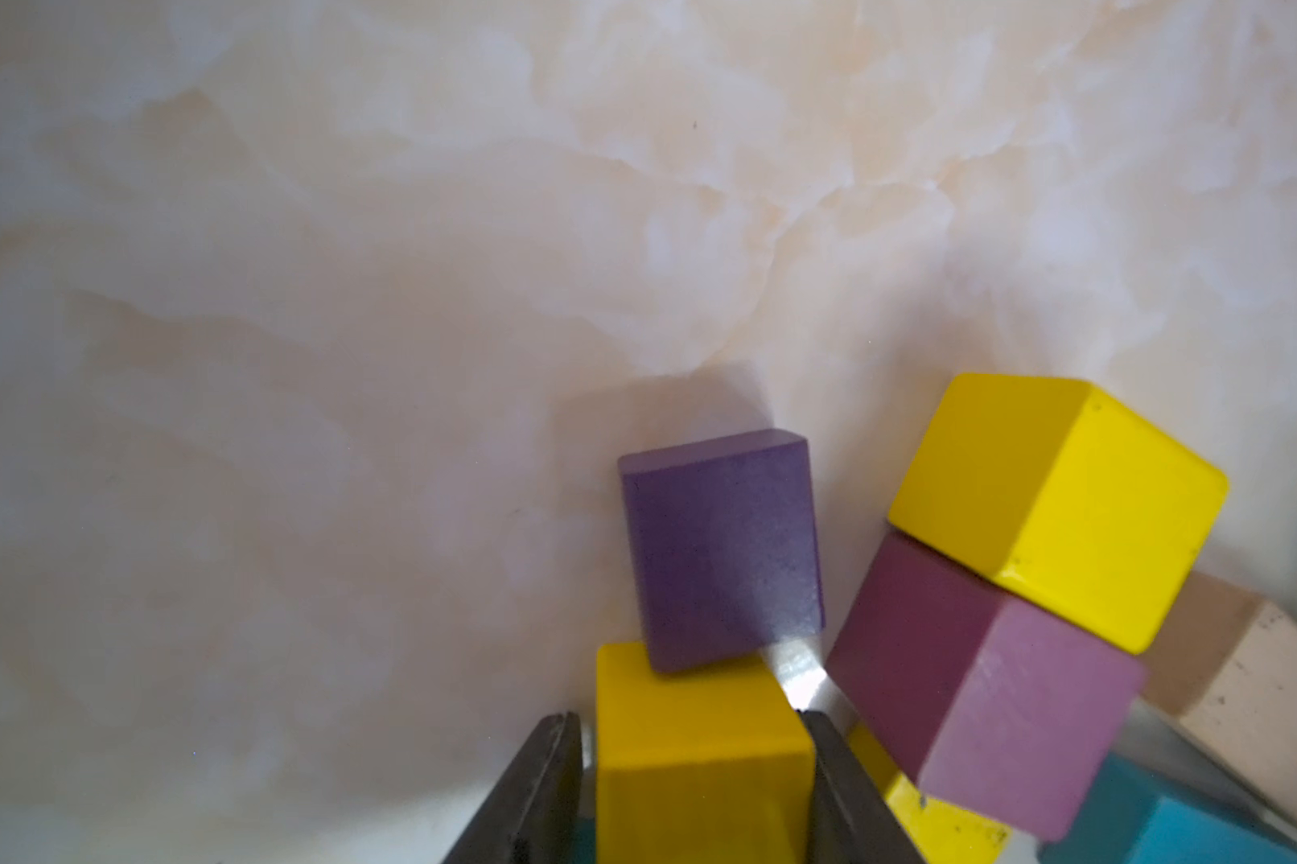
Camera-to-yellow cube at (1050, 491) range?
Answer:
Seen from the camera, the yellow cube at (1050, 491) lies at a depth of 3.2 in.
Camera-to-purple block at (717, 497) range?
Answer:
Seen from the camera, the purple block at (717, 497) lies at a depth of 3.3 in.
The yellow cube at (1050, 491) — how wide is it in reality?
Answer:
To fit around the yellow cube at (1050, 491), the fingers should spread 1.2 in.
